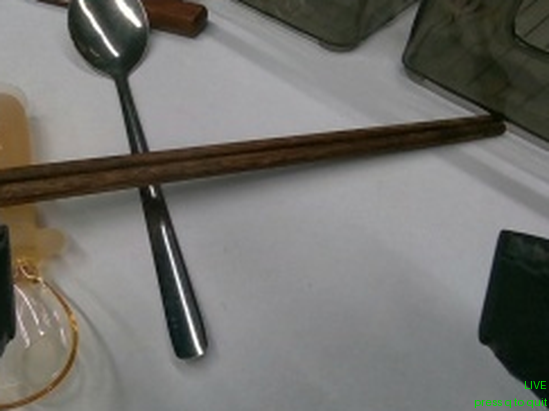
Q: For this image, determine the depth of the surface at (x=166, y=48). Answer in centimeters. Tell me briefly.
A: Estimated at 22.2 centimeters.
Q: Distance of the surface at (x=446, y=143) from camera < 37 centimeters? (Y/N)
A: Y
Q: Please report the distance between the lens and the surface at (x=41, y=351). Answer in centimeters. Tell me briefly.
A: 13.1 centimeters or so.
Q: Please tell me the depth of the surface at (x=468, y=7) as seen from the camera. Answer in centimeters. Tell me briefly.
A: The camera is 18.4 centimeters from the surface at (x=468, y=7).
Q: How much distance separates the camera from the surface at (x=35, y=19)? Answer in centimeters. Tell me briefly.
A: Approximately 23.2 centimeters.
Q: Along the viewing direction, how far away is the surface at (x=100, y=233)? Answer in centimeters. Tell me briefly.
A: 15.7 centimeters or so.
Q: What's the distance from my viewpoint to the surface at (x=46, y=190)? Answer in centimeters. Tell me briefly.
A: I'd estimate 14.6 centimeters.
